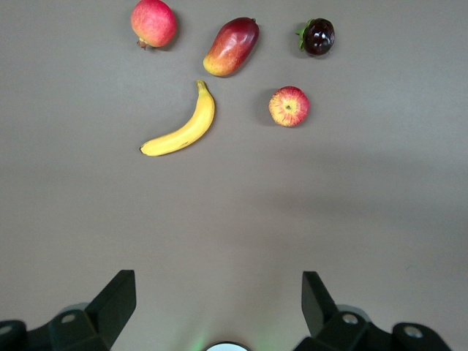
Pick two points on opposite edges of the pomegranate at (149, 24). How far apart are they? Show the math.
Actual span ≈ 8.0 cm
Edges: (131, 24), (176, 24)
Span in pixels = 176 - 131 = 45 px
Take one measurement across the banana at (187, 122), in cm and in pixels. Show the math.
Actual span ≈ 16.0 cm
Edges: (160, 155), (211, 95)
Span in pixels = √((211 - 160)² + (155 - 95)²) = 79 px
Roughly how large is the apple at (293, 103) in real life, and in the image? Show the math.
Actual span ≈ 7.3 cm
Edges: (271, 115), (307, 97)
Span in pixels = √((307 - 271)² + (115 - 97)²) = 40 px
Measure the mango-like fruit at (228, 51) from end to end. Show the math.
Actual span ≈ 11.6 cm
Edges: (216, 75), (248, 17)
Span in pixels = √((248 - 216)² + (75 - 17)²) = 66 px
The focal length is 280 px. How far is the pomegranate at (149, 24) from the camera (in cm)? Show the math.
Distance = focal length · actual span / span in pixels = 280 · 8.0 / 45 = 49.8 cm
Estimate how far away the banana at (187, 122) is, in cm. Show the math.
Distance = focal length · actual span / span in pixels = 280 · 16.0 / 79 = 56.7 cm
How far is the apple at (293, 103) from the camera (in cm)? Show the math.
Distance = focal length · actual span / span in pixels = 280 · 7.3 / 40 = 51.1 cm
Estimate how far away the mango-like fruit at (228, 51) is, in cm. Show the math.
Distance = focal length · actual span / span in pixels = 280 · 11.6 / 66 = 49.2 cm
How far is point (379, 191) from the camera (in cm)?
60.5
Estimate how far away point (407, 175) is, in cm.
59.3
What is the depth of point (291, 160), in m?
0.601
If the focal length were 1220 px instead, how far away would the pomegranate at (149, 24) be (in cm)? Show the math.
Distance = focal length · actual span / span in pixels = 1220 · 8.0 / 45 = 216.9 cm
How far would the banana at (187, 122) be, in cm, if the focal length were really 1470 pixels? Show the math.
Distance = focal length · actual span / span in pixels = 1470 · 16.0 / 79 = 297.7 cm
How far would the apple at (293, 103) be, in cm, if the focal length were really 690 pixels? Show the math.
Distance = focal length · actual span / span in pixels = 690 · 7.3 / 40 = 125.9 cm
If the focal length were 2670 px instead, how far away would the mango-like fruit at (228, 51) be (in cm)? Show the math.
Distance = focal length · actual span / span in pixels = 2670 · 11.6 / 66 = 469.3 cm
